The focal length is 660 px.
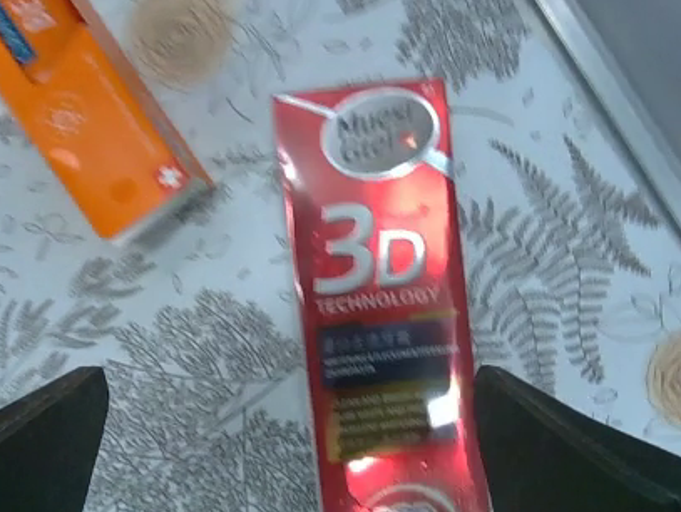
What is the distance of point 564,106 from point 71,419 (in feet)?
0.697

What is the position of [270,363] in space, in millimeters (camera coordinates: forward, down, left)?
(247, 41, 27)

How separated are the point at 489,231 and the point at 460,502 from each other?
0.331 feet

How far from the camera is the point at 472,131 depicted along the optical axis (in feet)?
0.839

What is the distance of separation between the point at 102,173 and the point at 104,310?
5.8cm

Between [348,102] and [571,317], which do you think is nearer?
[348,102]

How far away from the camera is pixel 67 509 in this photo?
11.8 cm

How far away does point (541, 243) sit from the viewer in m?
0.256

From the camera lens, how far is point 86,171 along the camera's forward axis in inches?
8.33

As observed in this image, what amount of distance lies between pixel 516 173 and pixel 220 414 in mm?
145

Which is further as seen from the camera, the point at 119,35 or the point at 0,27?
the point at 119,35

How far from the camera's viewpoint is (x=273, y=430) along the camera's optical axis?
247mm

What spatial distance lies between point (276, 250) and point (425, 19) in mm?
103

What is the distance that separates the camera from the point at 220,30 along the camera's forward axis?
250 millimetres

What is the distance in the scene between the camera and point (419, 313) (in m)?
0.211

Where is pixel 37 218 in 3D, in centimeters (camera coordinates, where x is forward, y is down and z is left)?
(24.3, -1.4, 11.5)

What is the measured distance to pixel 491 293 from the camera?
0.834 ft

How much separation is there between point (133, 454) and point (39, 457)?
5.72 inches

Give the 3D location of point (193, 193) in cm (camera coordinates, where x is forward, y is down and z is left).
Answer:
(22.7, -2.2, 5.1)

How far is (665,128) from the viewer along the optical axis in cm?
26.1
